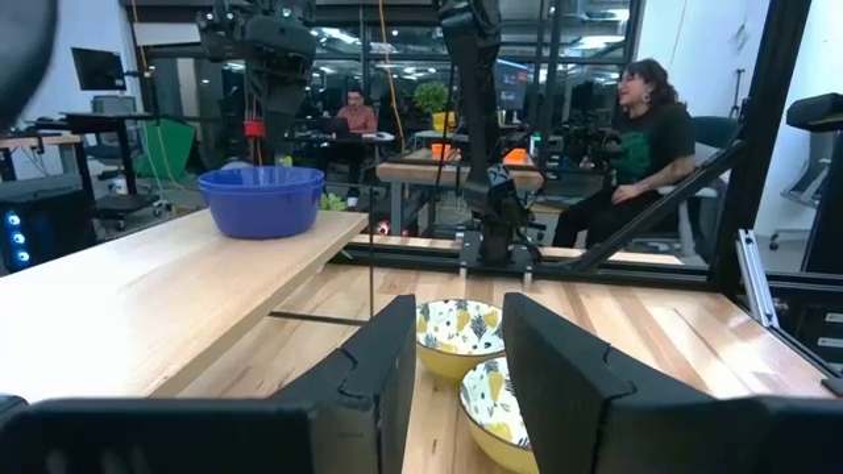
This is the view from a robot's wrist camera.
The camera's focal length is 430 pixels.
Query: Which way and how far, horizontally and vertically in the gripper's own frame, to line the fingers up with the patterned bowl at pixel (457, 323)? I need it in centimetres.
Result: right by 2.7, then down by 20.4
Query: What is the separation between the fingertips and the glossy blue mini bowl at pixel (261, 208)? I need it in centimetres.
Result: 31.9
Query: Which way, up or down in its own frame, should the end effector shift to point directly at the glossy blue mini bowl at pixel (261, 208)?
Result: down
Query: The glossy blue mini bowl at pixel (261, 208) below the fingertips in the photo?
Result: no
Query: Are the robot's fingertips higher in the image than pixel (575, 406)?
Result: yes
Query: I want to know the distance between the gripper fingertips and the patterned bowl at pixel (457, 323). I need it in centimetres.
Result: 39.6
